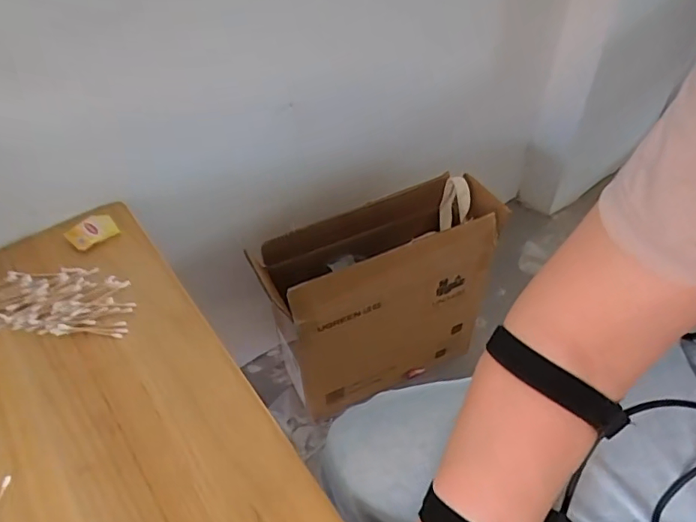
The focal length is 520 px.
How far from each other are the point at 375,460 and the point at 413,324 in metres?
0.504

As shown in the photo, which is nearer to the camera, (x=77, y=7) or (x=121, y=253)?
(x=77, y=7)

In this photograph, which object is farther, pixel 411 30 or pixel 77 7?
pixel 411 30

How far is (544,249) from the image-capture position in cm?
127.9

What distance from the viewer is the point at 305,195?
100.4cm

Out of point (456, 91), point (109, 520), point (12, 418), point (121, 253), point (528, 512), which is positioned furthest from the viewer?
point (456, 91)

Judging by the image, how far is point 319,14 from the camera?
0.594 metres

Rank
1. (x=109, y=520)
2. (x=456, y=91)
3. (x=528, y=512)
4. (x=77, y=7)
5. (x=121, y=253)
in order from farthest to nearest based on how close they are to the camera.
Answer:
(x=456, y=91) → (x=121, y=253) → (x=109, y=520) → (x=77, y=7) → (x=528, y=512)

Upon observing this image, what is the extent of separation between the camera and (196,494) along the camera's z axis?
1.457 feet

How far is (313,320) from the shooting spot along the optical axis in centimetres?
79.4

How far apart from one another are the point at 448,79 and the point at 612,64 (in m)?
0.419

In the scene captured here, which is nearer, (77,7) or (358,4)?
(77,7)

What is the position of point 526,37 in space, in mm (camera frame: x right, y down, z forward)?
(365, -458, 1066)

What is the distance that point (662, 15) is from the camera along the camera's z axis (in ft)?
3.732

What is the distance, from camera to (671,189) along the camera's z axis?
25.8cm

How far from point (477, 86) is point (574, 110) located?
0.860 ft

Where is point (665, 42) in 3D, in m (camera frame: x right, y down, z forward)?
(0.739, -0.508, 1.209)

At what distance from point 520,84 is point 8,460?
3.641ft

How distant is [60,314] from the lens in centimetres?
55.7

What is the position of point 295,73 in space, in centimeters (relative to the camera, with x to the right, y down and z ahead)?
(-7.0, -24.7, 68.6)

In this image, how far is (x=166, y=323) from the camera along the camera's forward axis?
55.3 centimetres

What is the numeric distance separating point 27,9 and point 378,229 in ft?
2.028

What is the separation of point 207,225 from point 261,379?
0.377m
